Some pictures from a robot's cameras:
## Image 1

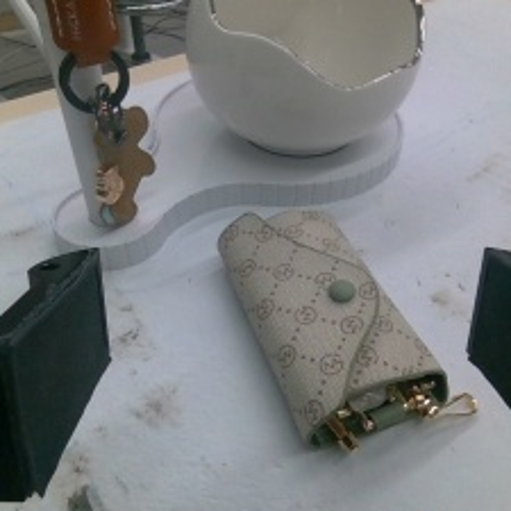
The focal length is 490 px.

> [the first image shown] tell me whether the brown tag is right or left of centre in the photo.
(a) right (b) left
(b) left
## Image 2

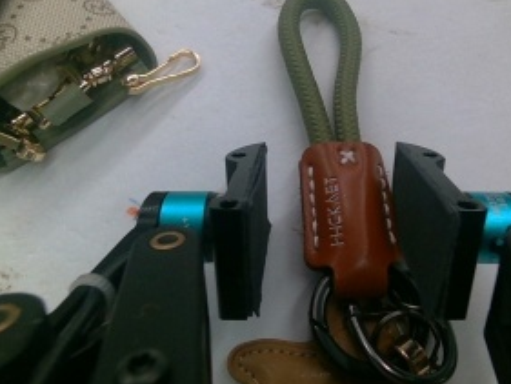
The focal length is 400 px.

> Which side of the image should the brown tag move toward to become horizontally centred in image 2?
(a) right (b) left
(b) left
